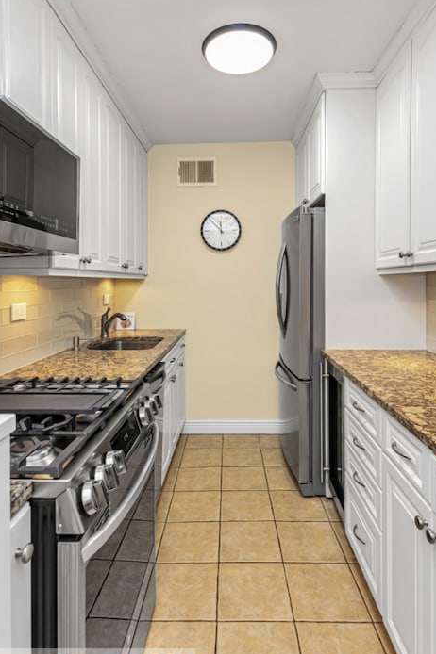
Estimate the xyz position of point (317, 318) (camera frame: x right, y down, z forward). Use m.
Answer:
(0.60, -0.06, 2.64)

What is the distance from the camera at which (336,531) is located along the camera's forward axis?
7.90 ft

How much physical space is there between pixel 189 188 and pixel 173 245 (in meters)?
0.52

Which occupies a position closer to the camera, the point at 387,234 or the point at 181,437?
the point at 387,234

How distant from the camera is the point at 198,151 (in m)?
3.71

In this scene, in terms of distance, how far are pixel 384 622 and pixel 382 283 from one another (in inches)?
66.4

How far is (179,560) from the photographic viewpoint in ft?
7.18

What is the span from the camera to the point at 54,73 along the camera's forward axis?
1.74m

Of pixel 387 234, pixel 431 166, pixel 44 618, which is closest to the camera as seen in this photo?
pixel 44 618

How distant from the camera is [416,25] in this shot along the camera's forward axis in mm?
1868

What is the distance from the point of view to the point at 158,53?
2.20 metres

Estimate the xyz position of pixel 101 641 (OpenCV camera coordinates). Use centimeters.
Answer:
(-28, 76, 115)

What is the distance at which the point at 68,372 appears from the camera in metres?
2.11

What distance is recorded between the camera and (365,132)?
2534 millimetres

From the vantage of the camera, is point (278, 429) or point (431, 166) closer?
point (431, 166)

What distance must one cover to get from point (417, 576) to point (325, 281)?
5.42 ft

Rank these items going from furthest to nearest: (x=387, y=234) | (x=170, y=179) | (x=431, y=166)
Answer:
(x=170, y=179)
(x=387, y=234)
(x=431, y=166)

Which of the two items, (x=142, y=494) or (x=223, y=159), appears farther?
(x=223, y=159)

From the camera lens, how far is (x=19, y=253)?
5.60 feet

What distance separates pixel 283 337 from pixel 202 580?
62.5 inches

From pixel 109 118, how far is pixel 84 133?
1.75 ft

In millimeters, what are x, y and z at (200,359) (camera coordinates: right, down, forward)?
(-151, 272, 3885)

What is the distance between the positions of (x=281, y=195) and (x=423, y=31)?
6.31 feet
